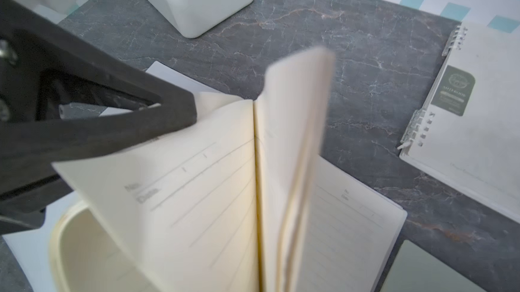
> For someone opposite the camera, to bring the page located at <355, 220> closer to the notebook located at <472, 137>, should I say move it to your right or left? Return JSON.
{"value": "left"}
> In the camera image, which way does the gripper travel when it goes straight from the notebook located at <472, 137> over to the page located at <355, 220>: right or left? Return JSON.
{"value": "left"}
